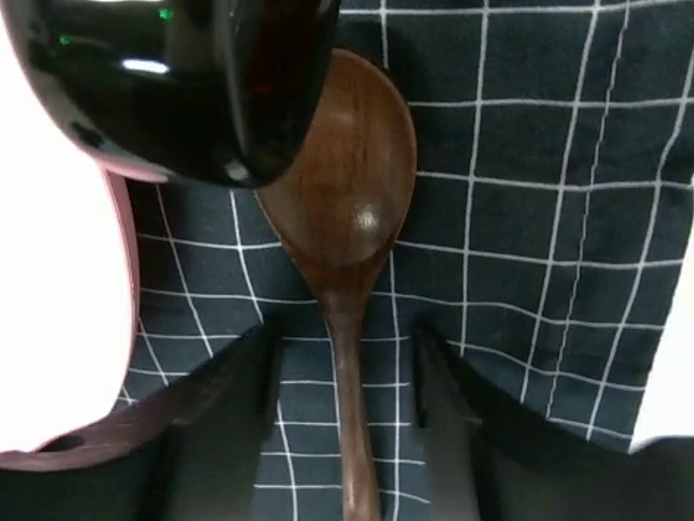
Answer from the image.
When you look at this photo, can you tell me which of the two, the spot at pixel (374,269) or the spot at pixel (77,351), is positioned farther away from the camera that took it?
the spot at pixel (77,351)
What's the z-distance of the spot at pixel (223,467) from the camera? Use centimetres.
about 10.5 centimeters
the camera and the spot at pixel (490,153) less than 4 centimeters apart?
no
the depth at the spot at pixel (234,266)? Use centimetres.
about 13.4 centimeters
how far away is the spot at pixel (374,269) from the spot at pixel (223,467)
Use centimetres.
about 4.9 centimeters
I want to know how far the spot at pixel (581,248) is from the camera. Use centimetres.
about 11.4 centimeters
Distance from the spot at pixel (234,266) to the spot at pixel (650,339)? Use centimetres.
about 9.4 centimeters
